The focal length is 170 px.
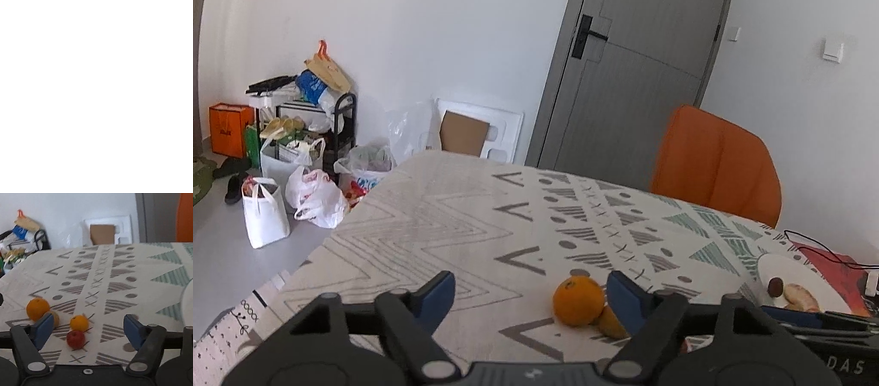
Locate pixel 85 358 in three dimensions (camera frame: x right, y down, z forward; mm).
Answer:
(-13, 84, 200)

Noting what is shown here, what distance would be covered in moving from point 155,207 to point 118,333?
149.8 cm

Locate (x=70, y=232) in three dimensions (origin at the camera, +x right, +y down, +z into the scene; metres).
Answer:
(-0.245, -0.530, 1.561)

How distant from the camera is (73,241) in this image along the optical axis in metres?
1.573

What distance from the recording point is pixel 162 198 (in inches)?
51.75

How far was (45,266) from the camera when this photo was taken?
1.407 ft

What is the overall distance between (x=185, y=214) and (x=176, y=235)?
8.5 cm

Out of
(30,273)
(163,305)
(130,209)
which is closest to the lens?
(163,305)

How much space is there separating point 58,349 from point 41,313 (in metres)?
0.063

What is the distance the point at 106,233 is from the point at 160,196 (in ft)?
2.064

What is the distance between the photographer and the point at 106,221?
156.9cm

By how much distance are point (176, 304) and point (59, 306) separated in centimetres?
18.4

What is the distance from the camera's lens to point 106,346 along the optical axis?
209 mm

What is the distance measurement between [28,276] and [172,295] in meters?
0.319

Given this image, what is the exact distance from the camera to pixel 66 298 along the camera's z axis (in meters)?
0.294

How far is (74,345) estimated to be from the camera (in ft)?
0.680

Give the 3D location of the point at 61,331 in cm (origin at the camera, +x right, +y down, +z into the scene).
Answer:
(-4.9, 6.0, 24.0)

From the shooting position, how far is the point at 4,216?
177.7 centimetres

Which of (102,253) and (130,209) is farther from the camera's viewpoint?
(130,209)

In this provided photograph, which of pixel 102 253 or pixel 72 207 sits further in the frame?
pixel 72 207

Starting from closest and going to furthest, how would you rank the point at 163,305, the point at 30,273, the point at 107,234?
1. the point at 163,305
2. the point at 30,273
3. the point at 107,234

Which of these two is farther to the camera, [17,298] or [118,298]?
[17,298]

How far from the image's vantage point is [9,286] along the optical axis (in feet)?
1.211
